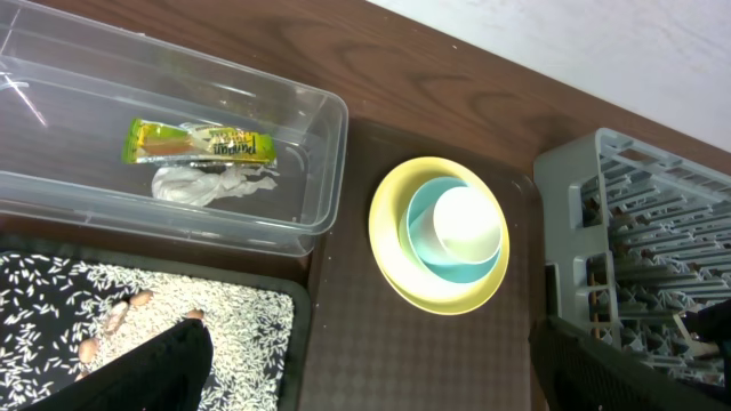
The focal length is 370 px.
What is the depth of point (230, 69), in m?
0.350
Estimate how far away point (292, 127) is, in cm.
40.6
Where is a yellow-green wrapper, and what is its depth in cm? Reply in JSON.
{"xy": [200, 144], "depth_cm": 36.7}
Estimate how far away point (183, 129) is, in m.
0.366
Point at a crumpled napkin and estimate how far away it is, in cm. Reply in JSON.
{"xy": [210, 180], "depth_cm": 35.2}
